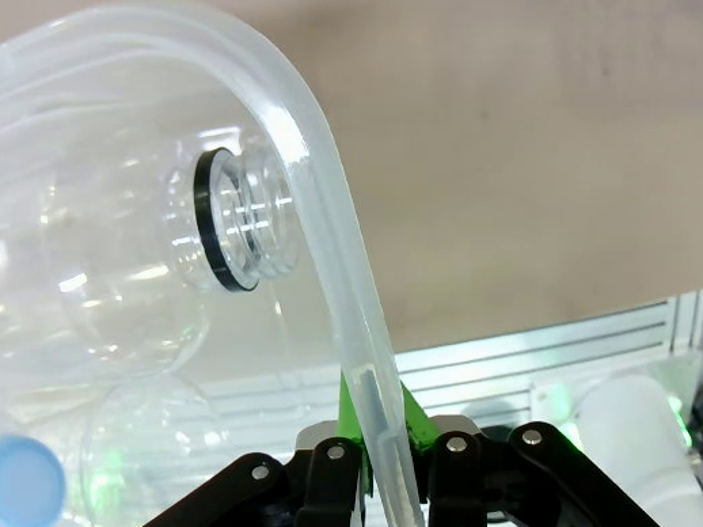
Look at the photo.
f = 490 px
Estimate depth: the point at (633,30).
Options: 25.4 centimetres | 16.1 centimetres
25.4 centimetres
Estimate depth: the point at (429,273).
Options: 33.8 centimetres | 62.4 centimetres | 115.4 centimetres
33.8 centimetres
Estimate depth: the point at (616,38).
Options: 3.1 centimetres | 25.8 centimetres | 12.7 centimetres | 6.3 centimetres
25.8 centimetres
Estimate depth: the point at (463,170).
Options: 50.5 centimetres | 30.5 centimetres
30.5 centimetres
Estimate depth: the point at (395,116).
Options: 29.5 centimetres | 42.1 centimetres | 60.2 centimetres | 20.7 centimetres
29.5 centimetres
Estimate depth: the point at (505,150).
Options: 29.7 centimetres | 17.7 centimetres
29.7 centimetres
